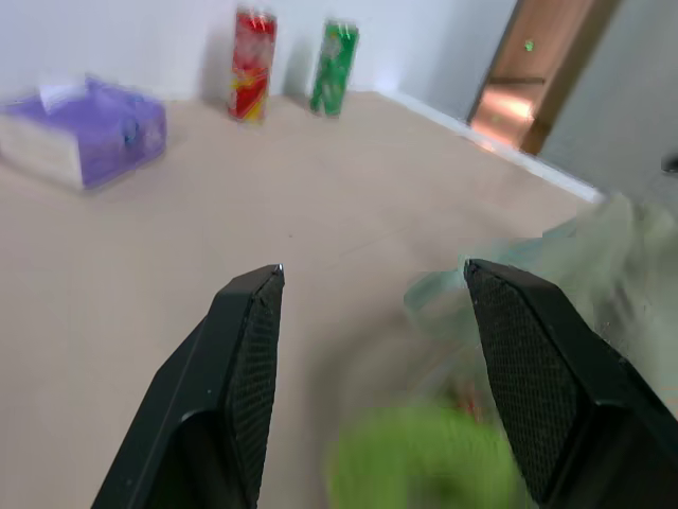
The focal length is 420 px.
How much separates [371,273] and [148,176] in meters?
0.252

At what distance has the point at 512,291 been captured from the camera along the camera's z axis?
3.10 inches

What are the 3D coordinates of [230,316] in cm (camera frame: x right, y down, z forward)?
(-2.0, 1.1, 7.2)

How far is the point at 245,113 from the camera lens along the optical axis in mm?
592

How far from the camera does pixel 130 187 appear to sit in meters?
0.408

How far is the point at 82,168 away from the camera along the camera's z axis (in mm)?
370

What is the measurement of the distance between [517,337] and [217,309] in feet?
0.178

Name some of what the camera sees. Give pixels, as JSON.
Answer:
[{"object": "keychain", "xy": [424, 466]}]

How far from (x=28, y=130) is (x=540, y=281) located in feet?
1.441

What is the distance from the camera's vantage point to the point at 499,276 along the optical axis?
86 millimetres

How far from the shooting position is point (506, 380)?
0.080m

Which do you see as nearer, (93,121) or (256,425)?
(256,425)

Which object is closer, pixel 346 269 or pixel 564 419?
pixel 564 419

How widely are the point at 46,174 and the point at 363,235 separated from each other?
308 millimetres

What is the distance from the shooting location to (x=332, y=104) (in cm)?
69.9

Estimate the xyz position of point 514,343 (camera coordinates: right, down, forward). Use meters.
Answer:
(0.031, 0.017, 0.077)

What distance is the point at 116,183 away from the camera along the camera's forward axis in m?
0.407

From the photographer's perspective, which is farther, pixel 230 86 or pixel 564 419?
pixel 230 86
